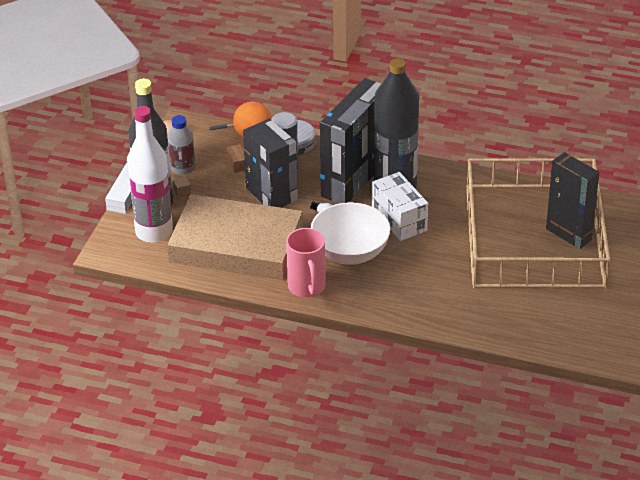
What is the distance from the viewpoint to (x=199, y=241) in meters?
3.54

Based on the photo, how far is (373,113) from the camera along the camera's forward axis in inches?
143.38

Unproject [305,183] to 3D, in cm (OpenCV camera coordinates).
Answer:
(-3.0, -11.7, 373.9)

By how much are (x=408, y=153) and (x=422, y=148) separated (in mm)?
1594

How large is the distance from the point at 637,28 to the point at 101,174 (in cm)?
174.8

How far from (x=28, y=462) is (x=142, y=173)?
3.727 ft

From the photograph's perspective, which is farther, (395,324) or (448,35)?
(448,35)

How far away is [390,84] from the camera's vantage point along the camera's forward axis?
3536 millimetres

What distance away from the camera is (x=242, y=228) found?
11.702 ft

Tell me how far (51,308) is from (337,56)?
131.6 cm

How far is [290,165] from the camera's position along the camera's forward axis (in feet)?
11.90

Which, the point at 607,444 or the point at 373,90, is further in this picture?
the point at 607,444

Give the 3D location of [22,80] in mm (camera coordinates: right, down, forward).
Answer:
(-774, -415, 4715)

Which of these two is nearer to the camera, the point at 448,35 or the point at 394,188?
the point at 394,188

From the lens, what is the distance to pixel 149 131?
11.344 feet

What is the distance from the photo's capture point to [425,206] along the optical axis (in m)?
3.58

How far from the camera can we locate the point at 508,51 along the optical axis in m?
5.56
